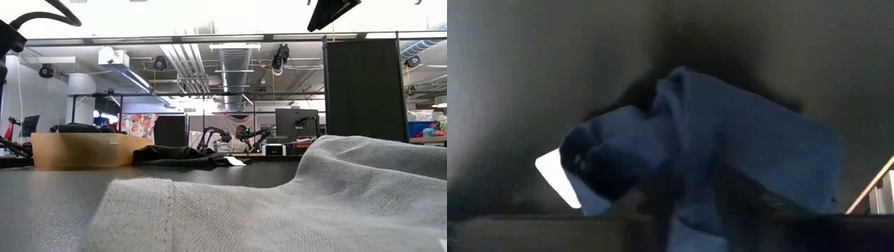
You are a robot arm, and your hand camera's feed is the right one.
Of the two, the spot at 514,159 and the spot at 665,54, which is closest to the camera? The spot at 665,54.
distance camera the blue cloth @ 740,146 11.5 centimeters.
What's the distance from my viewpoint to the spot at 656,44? 13.1 centimeters.
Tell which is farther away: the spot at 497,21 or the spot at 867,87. The spot at 867,87.
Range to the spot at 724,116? 11.2 centimeters.
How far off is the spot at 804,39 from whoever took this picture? 13.0 centimeters.
